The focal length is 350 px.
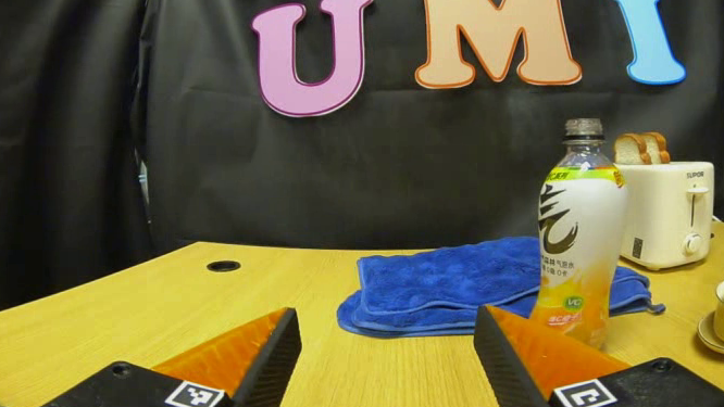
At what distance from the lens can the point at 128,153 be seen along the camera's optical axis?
0.724 metres

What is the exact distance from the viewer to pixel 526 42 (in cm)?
60.7

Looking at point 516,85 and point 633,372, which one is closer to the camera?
point 633,372

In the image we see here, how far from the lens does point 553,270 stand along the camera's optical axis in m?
0.202

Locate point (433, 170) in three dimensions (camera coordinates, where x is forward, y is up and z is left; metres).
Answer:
(0.718, 0.077, -0.149)

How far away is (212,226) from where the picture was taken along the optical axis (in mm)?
791

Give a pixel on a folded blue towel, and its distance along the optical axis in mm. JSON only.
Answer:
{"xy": [454, 283], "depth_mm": 374}

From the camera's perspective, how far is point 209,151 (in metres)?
0.776

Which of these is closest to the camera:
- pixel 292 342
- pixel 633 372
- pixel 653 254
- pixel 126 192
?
pixel 633 372

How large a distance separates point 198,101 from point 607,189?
0.856 meters

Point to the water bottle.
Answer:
[581, 236]

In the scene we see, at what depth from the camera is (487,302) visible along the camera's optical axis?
32.5 centimetres

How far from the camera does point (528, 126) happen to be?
654 millimetres

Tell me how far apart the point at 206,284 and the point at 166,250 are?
16.87 inches

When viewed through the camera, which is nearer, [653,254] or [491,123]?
[653,254]

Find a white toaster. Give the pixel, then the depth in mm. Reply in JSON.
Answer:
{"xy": [665, 210], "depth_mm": 338}

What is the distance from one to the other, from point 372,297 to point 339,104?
0.520 meters

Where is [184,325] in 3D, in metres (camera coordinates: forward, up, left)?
(0.325, -0.155, 0.194)

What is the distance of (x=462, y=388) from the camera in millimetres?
213

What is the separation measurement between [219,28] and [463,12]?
2.062ft
